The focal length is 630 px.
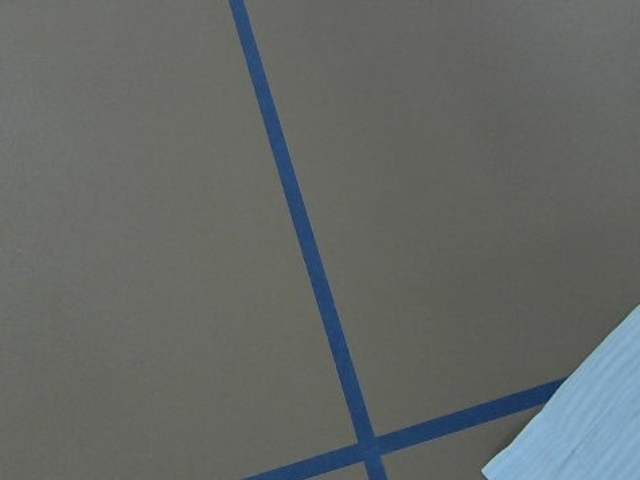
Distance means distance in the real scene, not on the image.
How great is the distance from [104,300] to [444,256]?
21.2 centimetres

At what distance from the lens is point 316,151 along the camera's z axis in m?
0.400

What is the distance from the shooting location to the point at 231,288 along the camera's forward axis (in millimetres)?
386

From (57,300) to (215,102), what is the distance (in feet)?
0.529

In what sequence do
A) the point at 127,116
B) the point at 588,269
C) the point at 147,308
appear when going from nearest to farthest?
the point at 588,269
the point at 147,308
the point at 127,116

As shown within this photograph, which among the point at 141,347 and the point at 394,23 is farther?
the point at 394,23

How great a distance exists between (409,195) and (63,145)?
0.761 ft

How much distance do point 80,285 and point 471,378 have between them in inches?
9.67

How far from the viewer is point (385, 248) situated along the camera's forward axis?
0.381 meters

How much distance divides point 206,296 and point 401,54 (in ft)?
0.658

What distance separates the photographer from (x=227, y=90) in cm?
41.7

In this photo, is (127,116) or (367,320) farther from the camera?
(127,116)

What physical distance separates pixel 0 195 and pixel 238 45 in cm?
18.7

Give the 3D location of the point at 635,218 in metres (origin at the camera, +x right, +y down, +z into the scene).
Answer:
(0.188, -0.013, 0.367)

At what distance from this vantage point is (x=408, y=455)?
0.354 m

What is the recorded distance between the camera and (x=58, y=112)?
427 millimetres

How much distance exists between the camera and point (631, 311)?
357 mm

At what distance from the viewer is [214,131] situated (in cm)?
41.1

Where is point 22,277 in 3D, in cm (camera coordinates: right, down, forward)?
(-18.9, 2.4, 40.4)

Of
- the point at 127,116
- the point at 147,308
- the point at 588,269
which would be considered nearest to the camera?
the point at 588,269

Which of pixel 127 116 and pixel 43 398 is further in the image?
pixel 127 116

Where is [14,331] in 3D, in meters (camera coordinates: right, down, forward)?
(-0.190, 0.057, 0.396)

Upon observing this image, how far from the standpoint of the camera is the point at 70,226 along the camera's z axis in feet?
1.338
